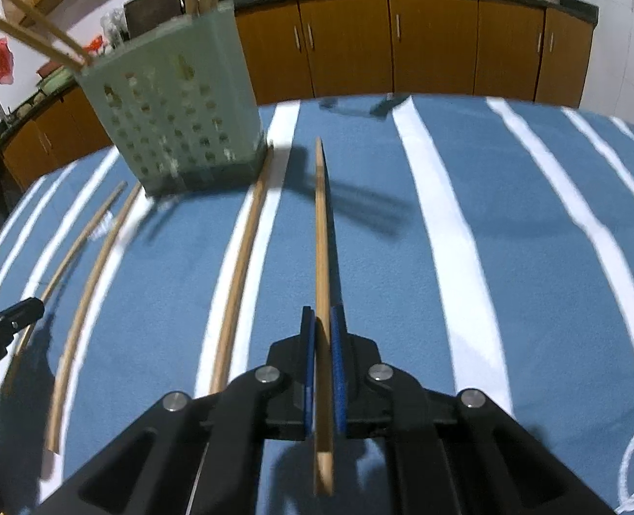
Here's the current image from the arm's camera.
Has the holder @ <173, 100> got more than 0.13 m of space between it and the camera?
Yes.
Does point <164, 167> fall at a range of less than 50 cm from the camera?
Yes.
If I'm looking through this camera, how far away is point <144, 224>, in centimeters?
23.3 cm.
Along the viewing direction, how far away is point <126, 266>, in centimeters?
20.4 cm.
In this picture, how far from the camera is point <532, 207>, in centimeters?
18.0 cm.
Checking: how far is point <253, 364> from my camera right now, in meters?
0.145 m.
